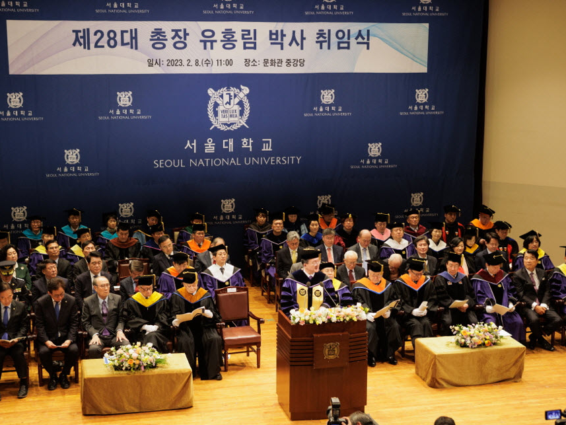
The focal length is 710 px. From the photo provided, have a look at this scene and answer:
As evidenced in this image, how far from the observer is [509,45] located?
43.0 feet

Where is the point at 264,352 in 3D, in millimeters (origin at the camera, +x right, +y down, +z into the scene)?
(-241, 1821, 9263)

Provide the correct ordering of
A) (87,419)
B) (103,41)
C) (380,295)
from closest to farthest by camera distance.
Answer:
(87,419)
(380,295)
(103,41)

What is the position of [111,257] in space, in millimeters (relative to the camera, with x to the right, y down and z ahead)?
(-2723, 712, 11258)

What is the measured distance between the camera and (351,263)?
31.8ft

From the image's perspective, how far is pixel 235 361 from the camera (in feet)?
29.5

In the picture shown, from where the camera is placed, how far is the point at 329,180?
13.0 m

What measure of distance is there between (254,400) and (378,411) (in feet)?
4.38

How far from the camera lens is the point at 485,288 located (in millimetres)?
9565

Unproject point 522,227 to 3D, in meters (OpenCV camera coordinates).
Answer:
(4.50, 0.27, 13.44)

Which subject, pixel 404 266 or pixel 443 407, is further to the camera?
pixel 404 266

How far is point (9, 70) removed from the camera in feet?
37.7

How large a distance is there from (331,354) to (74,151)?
678cm

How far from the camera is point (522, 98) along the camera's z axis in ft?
43.3

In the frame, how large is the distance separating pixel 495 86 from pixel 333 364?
811 centimetres

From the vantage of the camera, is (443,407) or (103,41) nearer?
(443,407)

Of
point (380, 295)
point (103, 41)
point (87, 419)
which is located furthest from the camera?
point (103, 41)

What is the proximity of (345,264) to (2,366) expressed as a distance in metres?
4.53

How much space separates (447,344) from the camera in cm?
826

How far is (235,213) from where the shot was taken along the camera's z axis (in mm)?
12778

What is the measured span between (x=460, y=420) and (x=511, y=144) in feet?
24.2

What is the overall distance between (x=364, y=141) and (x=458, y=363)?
5805mm

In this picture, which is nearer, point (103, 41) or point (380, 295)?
point (380, 295)
